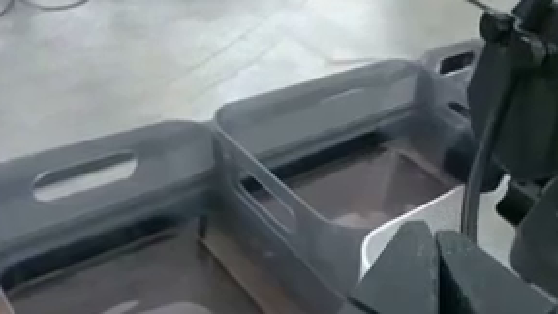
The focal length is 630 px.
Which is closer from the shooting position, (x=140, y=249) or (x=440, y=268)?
(x=440, y=268)

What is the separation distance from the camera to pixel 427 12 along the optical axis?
3.035m

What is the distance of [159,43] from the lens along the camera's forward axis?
7.879 ft

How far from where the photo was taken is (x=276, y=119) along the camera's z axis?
0.446 metres

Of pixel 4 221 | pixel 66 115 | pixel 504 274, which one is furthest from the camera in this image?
pixel 66 115

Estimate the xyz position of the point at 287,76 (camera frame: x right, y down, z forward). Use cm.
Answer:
(4.0, -29.4, 231.7)

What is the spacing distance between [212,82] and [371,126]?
1753 millimetres

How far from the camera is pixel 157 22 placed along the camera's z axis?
255.1cm

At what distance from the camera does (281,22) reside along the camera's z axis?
8.890ft

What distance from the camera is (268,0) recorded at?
9.401 ft

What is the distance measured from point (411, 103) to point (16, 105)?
1701 mm

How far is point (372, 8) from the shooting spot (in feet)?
9.782

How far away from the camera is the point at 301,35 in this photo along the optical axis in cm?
261.1

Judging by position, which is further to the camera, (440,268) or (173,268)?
(173,268)

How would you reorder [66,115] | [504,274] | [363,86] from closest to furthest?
[504,274] → [363,86] → [66,115]

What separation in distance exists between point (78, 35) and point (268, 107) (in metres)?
2.099

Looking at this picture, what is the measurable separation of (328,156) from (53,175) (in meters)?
0.208

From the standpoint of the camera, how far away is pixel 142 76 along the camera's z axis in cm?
220.1

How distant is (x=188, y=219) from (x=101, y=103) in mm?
1699

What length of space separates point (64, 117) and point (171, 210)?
1.645 meters

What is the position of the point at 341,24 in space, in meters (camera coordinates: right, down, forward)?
(0.286, -0.591, 2.779)

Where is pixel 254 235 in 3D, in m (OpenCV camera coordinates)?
(-0.013, 0.047, 0.384)
